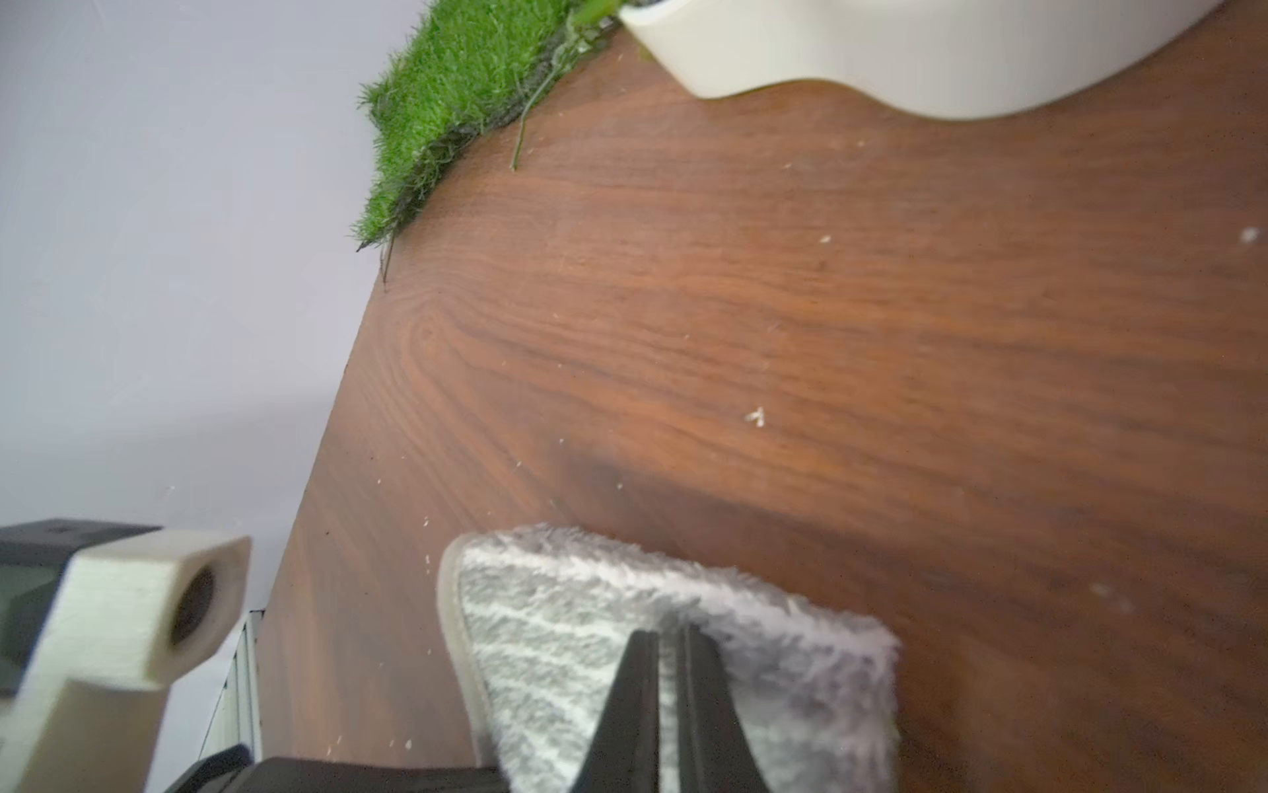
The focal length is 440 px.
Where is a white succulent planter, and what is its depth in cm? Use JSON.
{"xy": [948, 59], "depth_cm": 8.5}
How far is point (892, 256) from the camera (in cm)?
10.4
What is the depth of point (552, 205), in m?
0.218
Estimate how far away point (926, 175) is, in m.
0.103
